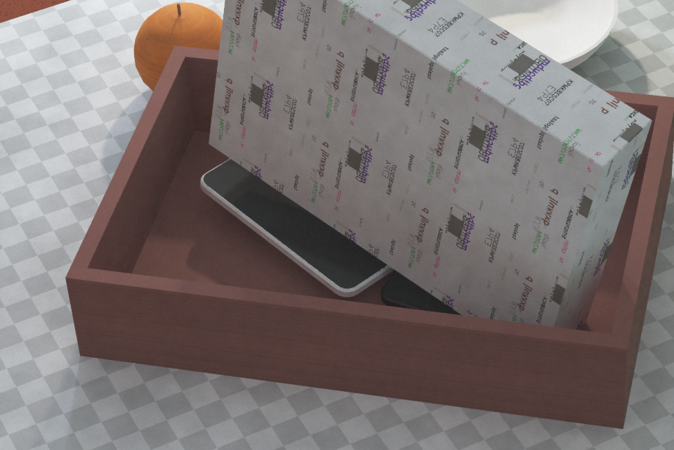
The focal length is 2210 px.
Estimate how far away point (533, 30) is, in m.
1.786
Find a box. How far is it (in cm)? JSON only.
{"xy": [432, 146], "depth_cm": 144.6}
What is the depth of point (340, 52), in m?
1.452
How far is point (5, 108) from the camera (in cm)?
175.5
